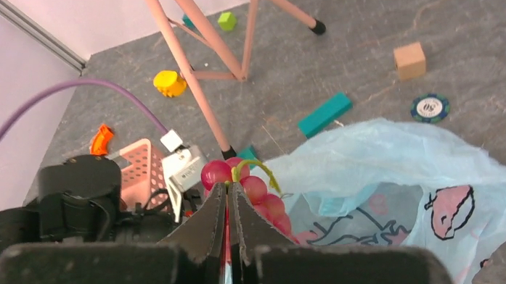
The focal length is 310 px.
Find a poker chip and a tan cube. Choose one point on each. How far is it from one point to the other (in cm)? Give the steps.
Poker chip: pixel (430, 111), depth: about 36.9 cm
Tan cube: pixel (410, 64), depth: about 38.1 cm
Gap across the image: about 6.2 cm
Depth gap = 38.1 - 36.9 = 1.2 cm
Distance = sqrt(gap across the image^2 + depth gap^2) = sqrt(6.2^2 + 1.2^2) = 6.3 cm
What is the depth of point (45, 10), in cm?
79.4
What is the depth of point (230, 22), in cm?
62.4
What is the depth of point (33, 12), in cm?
80.8
